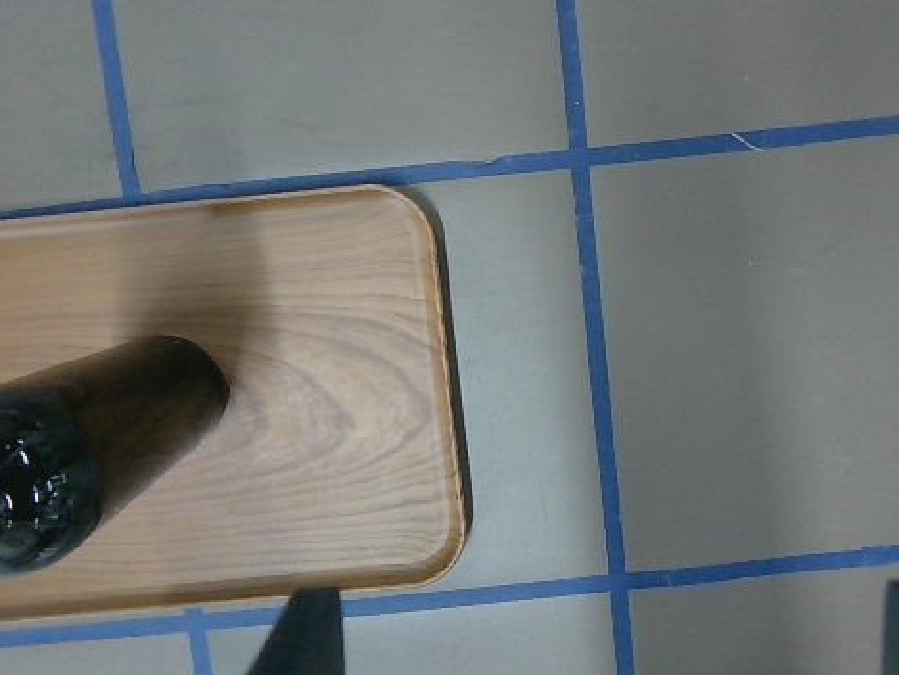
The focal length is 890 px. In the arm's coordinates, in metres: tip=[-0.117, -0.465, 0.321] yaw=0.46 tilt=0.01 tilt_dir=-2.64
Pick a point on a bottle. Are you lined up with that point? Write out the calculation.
Bottle: at (41, 455)
Where the gripper would land: (564, 327)
Gap right in the image ~ -0.191 m
Gap up in the image ~ -0.018 m
Image right, in the arm's axes = (cos(yaw), sin(yaw)) = (cos(0.46), sin(0.46)) = (0.896, 0.444)
Image up, in the arm's axes = (-sin(yaw), cos(yaw)) = (-0.444, 0.896)
Move = gap right * image right + gap up * image up = -0.191 * (0.896, 0.444) + (-0.018) * (-0.444, 0.896) = (-0.163, -0.101) m
Target = tip + move = (-0.117, -0.465) + (-0.163, -0.101) = (-0.280, -0.566) m
Length of the move = sqrt((-0.163)**2 + (-0.101)**2) = 0.192 m
Lined up (within 0.02 m)? 0.192 >= 0.02, so no
